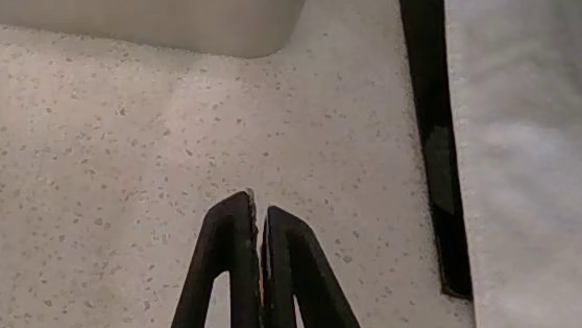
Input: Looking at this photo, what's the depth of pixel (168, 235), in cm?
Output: Approximately 33.3 cm.
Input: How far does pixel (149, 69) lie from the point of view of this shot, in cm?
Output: Looks like 40.5 cm.
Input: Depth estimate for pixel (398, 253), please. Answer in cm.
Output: Depth: 35.6 cm.
